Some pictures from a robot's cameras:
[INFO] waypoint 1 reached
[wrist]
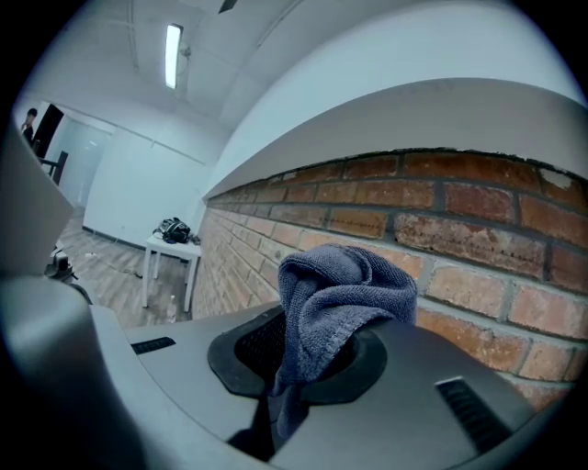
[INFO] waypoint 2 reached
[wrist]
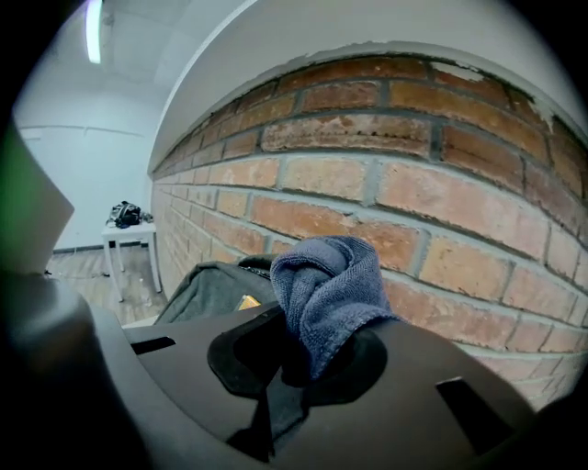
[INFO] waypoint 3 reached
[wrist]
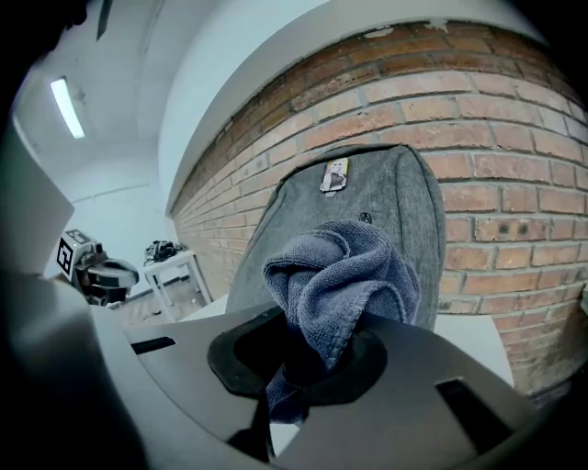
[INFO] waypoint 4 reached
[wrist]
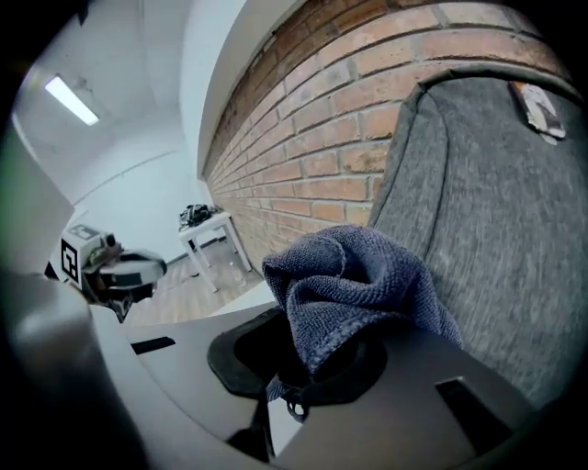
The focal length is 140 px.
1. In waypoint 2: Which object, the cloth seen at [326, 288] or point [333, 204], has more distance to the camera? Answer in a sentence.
Depth comparison of the cloth seen at [326, 288] and point [333, 204]: the farther is point [333, 204].
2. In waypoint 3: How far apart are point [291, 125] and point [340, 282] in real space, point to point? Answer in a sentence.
Measured point to point, point [291, 125] and point [340, 282] are 401mm apart.
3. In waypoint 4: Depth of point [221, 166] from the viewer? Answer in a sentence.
Point [221, 166] appears at a camera distance of 996mm.
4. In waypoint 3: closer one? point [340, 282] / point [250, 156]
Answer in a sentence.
Of the two, point [340, 282] and point [250, 156], the one nearest the camera is point [340, 282].
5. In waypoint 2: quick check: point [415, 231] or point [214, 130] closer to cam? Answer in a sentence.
Out of point [415, 231] and point [214, 130], closest to the camera is point [415, 231].
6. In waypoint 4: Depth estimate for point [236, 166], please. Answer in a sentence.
The depth at point [236, 166] is 722mm.
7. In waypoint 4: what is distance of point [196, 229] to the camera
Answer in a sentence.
The camera sees point [196, 229] at a depth of 1236mm.
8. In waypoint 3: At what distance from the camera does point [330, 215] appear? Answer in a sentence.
The depth of point [330, 215] is 173mm.
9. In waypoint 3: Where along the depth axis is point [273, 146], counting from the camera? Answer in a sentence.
Relative to the camera, point [273, 146] sits at a depth of 370mm.
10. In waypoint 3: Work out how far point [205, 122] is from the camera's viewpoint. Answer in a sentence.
Point [205, 122] lies at roughly 373mm from the camera.
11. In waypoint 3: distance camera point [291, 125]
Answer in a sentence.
Looking through the camera, point [291, 125] is about 317mm away.
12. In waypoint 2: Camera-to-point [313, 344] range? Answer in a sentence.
The camera's distance to point [313, 344] comes out to 73mm.
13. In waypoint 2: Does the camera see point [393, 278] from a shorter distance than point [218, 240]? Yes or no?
Yes
